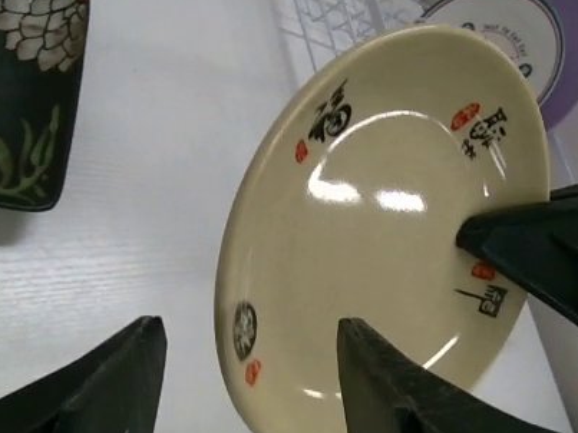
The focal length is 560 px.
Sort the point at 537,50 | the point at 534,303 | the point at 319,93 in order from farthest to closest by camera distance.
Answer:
1. the point at 534,303
2. the point at 537,50
3. the point at 319,93

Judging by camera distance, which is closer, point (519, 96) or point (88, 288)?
point (519, 96)

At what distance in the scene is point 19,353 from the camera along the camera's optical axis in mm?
292

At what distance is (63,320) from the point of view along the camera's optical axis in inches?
12.42

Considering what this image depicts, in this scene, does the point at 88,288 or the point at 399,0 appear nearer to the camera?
the point at 88,288

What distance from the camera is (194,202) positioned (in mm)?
417

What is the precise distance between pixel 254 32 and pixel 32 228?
31.2 centimetres

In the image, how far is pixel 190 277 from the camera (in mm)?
388

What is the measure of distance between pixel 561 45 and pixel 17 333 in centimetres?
57.2

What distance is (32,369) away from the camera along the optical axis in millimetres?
293

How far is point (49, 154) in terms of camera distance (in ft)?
1.072

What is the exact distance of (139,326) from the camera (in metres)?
0.133

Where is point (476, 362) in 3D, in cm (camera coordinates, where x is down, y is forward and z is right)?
(6.0, 22.9, 7.7)

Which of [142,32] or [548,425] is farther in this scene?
[548,425]

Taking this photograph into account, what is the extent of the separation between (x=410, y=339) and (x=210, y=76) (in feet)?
1.085

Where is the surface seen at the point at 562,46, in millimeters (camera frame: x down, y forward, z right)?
(-172, 595, 279)

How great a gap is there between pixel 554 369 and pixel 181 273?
0.585 metres

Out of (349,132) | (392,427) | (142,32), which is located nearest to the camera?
(392,427)

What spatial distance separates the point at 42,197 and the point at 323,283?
190 millimetres

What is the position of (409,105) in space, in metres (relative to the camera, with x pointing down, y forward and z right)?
(-0.036, 0.188, 0.039)

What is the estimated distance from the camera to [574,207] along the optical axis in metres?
0.217

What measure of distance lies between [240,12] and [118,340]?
47.8 centimetres

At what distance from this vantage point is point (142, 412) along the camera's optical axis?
0.405 ft
